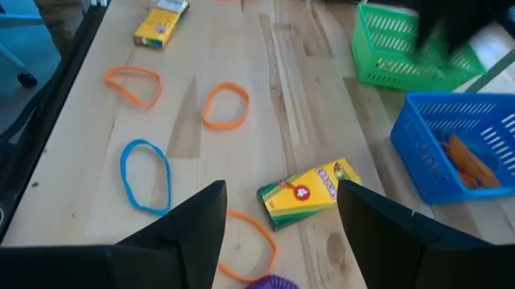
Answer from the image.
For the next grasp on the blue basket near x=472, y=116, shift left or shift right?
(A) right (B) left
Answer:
A
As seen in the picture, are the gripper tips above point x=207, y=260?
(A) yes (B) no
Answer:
A
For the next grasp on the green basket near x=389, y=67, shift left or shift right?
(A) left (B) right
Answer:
B
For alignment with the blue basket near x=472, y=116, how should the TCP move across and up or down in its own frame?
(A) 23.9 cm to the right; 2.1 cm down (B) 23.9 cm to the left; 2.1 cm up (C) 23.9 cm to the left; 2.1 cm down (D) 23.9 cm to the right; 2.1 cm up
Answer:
A
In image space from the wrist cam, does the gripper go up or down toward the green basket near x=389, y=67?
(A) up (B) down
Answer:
A
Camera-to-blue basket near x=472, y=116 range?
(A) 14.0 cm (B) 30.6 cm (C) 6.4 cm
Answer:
B
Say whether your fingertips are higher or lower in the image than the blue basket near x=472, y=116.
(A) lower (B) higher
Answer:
A
